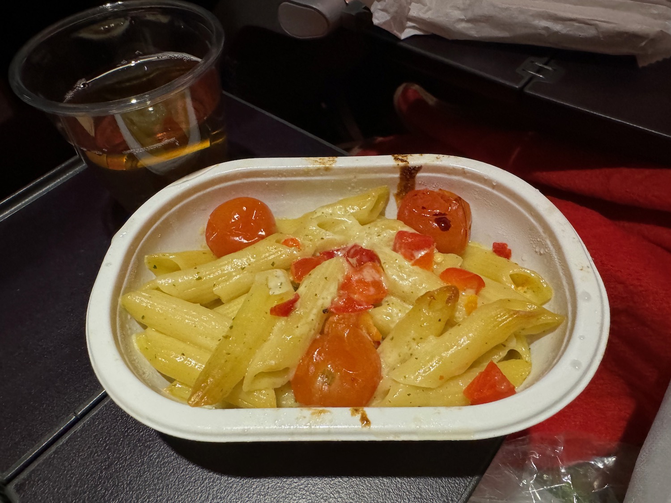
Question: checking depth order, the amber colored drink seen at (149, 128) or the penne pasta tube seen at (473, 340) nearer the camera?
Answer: The penne pasta tube, I think.

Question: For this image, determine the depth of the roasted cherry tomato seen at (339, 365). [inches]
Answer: That's 6.8 inches.

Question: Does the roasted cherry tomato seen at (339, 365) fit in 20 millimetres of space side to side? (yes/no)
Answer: no

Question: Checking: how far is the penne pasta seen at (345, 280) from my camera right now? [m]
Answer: Roughly 0.194 metres.

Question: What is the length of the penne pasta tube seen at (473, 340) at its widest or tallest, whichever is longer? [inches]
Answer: It's about 1.9 inches long.

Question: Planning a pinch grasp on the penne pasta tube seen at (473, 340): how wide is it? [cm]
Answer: Maybe 1.2 centimetres.

